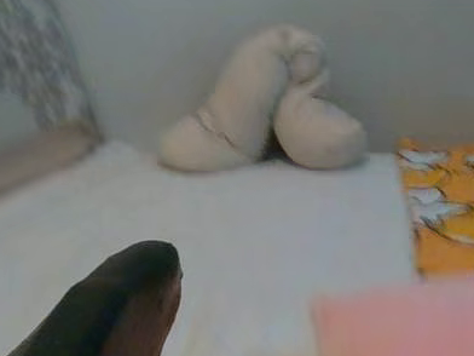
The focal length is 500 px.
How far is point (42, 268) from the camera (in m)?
0.661
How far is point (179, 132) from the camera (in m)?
1.072
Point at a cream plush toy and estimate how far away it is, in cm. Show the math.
Position in the image: (272, 84)
Edge pixels: (259, 33), (263, 156)
Span in pixels = √((263 − 259)² + (156 − 33)²) = 123 px
Physical span ≈ 25.7 cm
Distance = focal length × physical span ÷ span in pixels = 500 × 25.7 ÷ 123 = 104.5 cm
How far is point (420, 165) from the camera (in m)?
1.021
